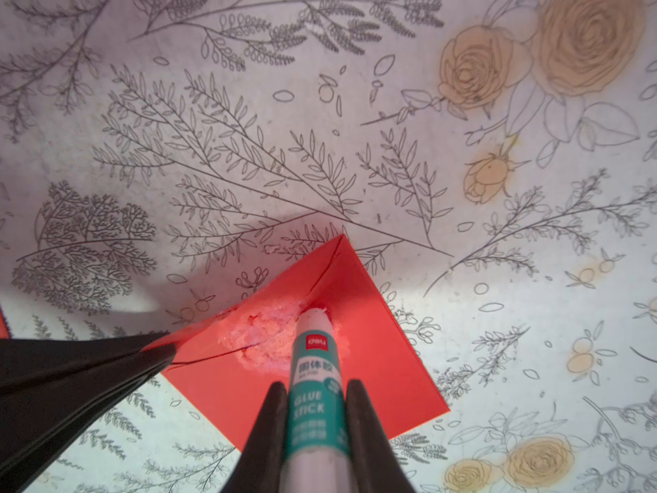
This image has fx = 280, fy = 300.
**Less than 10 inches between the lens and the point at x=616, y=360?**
Yes

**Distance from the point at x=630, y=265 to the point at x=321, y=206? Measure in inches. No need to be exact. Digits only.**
6

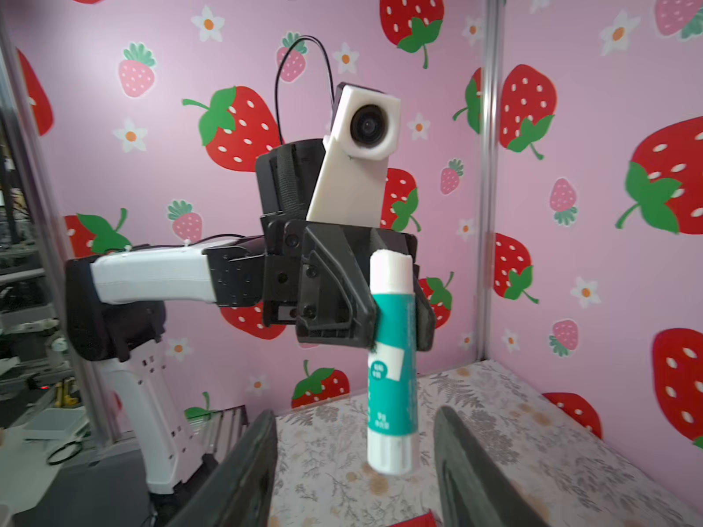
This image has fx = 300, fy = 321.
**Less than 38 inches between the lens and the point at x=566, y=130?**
Yes

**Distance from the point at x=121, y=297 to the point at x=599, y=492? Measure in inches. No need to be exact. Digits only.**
32

